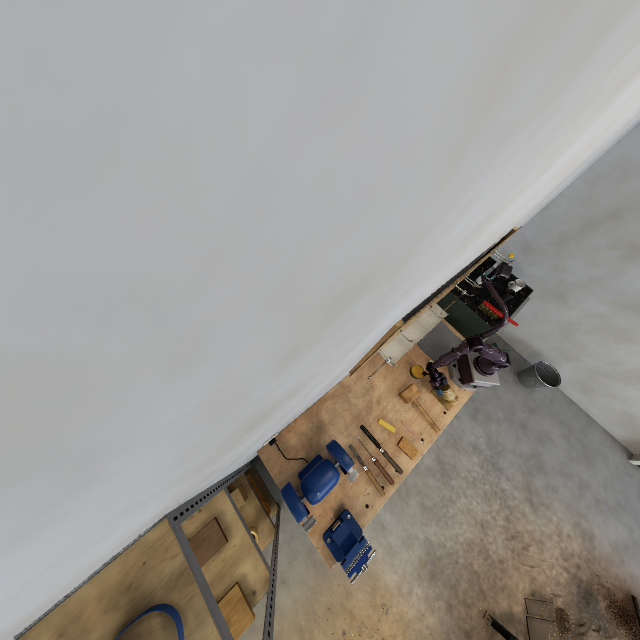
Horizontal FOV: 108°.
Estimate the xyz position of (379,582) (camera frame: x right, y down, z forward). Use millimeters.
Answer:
(442, 1949, 1699)

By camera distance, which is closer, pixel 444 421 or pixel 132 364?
pixel 132 364

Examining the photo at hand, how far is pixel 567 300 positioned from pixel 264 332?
316.3 cm

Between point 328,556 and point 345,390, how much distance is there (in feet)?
2.523

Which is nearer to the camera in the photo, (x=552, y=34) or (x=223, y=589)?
(x=552, y=34)

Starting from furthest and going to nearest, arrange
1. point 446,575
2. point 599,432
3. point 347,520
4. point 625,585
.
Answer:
point 599,432 → point 625,585 → point 446,575 → point 347,520

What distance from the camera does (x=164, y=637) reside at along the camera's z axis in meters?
0.454

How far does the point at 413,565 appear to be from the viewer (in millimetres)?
1769

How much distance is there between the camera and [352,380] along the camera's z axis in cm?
147.4

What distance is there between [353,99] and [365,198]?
0.037 metres

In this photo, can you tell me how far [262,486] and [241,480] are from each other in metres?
0.519

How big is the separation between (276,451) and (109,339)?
1.384 metres

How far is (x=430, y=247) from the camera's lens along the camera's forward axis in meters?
0.232

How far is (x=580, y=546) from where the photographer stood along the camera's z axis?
1974 mm

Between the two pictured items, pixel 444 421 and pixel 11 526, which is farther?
pixel 444 421

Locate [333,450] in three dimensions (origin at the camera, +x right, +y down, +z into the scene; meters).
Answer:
(0.065, 0.630, 1.105)

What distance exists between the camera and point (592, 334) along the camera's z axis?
85.45 inches

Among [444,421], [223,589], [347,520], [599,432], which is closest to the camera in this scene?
[223,589]

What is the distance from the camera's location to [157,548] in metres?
0.509

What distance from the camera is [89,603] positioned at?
461 millimetres

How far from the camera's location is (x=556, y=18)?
0.269ft

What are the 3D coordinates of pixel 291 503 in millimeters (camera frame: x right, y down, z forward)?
(-122, 782, 975)

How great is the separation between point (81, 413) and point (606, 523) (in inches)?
150.29
